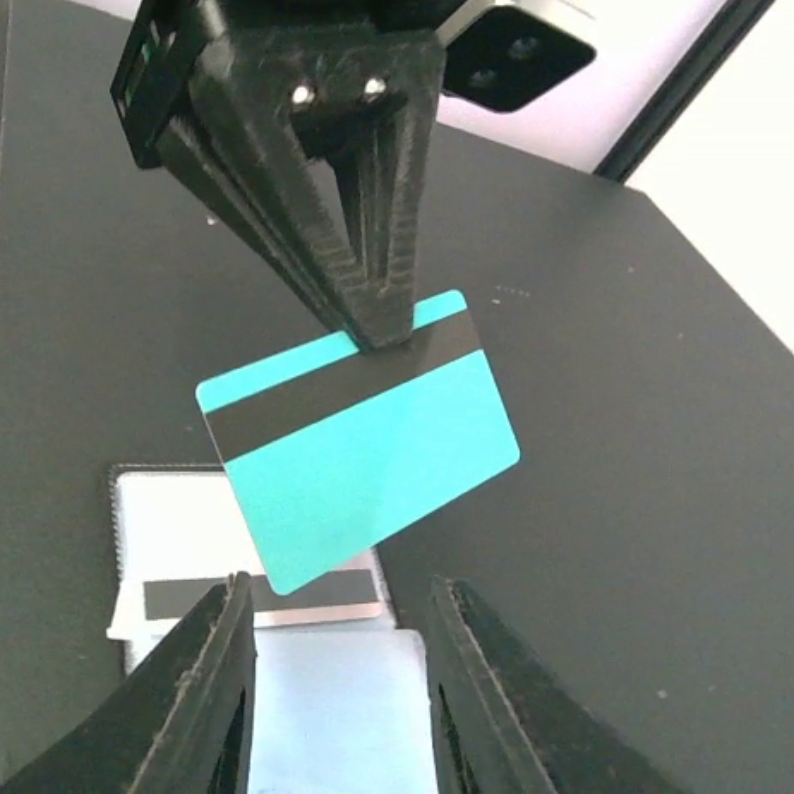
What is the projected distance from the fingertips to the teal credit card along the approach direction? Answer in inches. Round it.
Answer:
roughly 3 inches
